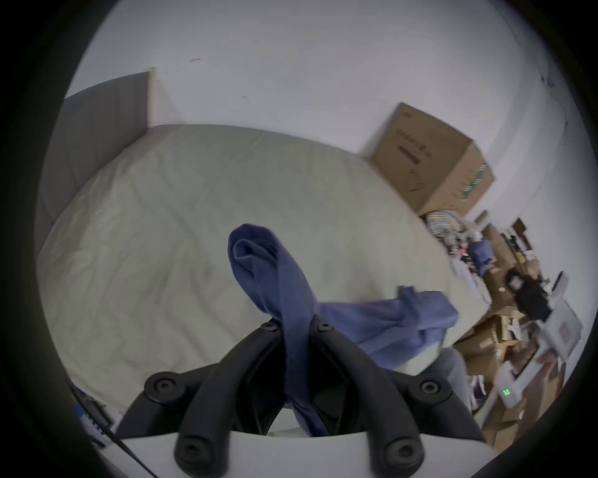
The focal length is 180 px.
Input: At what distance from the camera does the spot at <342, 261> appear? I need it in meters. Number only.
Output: 0.417
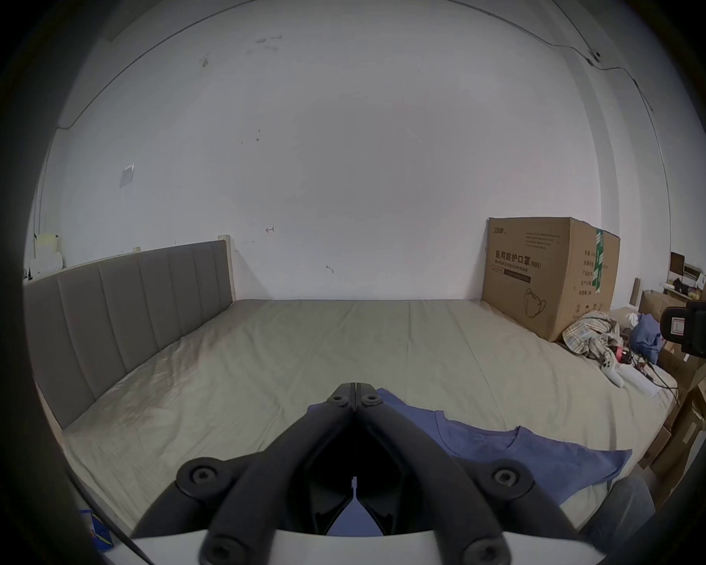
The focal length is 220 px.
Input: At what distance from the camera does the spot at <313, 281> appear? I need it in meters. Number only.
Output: 1.200
